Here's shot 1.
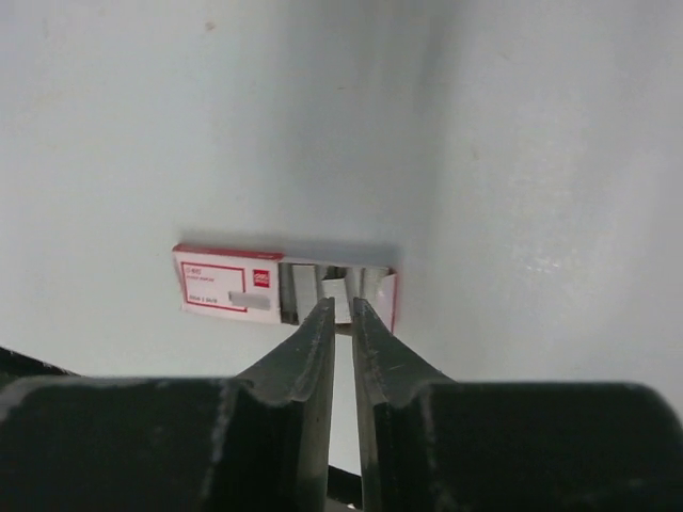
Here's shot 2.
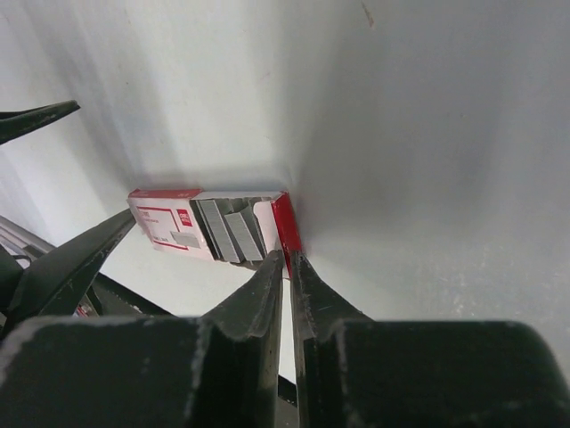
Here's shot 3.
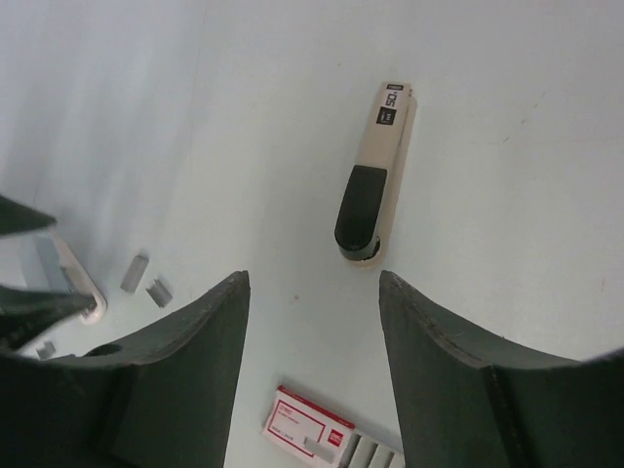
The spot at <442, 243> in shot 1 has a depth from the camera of 20.4cm.
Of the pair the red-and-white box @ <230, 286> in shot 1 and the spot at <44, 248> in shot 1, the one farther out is the spot at <44, 248> in shot 1.
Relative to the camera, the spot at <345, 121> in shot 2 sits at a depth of 11.3cm.
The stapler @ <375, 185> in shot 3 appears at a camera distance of 26.7cm.
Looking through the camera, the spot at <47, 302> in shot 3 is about 26.4cm away.
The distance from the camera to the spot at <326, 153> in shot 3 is 34.0cm.
